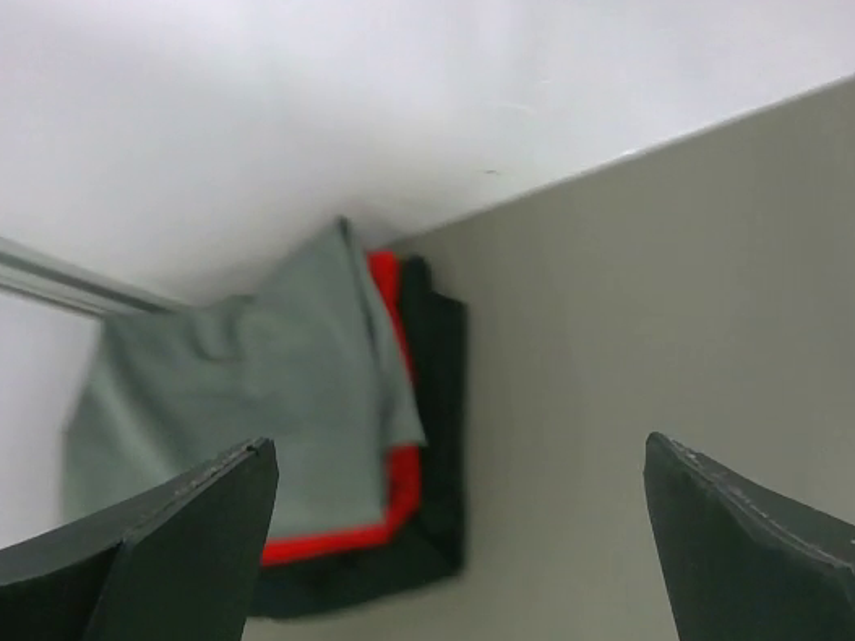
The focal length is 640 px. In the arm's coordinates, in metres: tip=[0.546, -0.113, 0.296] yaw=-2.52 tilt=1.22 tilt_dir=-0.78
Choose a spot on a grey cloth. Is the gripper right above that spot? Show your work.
Grey cloth: pixel (294, 364)
Where the gripper would land: (657, 523)
Error right in the image ≈ -0.210 m
Error up in the image ≈ 0.106 m
Image right, in the arm's axes = (cos(yaw), sin(yaw)) = (cos(-2.52), sin(-2.52)) = (-0.813, -0.582)
Image up, in the arm's axes = (-sin(yaw), cos(yaw)) = (0.582, -0.813)
Move = error right · image right + error up · image up = -0.210 · (-0.813, -0.582) + 0.106 · (0.582, -0.813) = (0.232, 0.036) m
New position = tip + move = (0.546, -0.113) + (0.232, 0.036) = (0.778, -0.077) m
Distance to move = √(0.232² + 0.036²) = 0.235 m
Lined up (within 0.02 m)? 0.235 ≥ 0.02, so no
